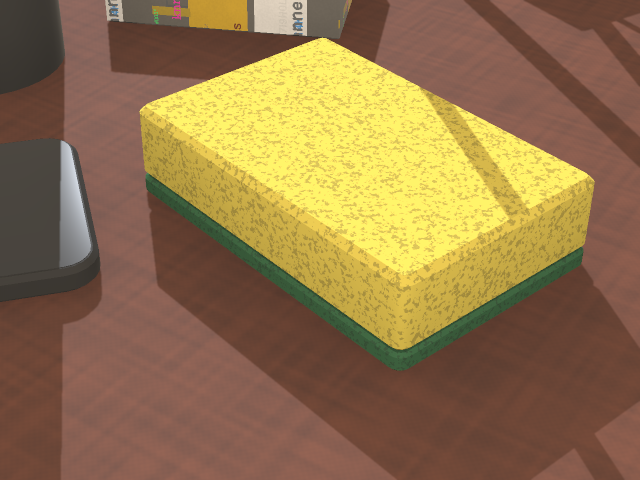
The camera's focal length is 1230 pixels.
(1) Between point (x=457, y=440) and point (x=241, y=129), what's closest to the camera?
Solution: Point (x=457, y=440)
(2) Between point (x=117, y=41) and the sponge at pixel (x=367, y=196), what's closest to the camera?
Solution: The sponge at pixel (x=367, y=196)
(3) Between point (x=59, y=142) and point (x=404, y=171), what's closest to the camera?
Solution: Point (x=404, y=171)
(4) Between point (x=251, y=31) and point (x=263, y=84), what's closest to the camera?
Solution: Point (x=263, y=84)
(5) Next, the distance between point (x=457, y=440) and the sponge at pixel (x=367, y=196). I need it in cm.
Solution: 7.0 cm
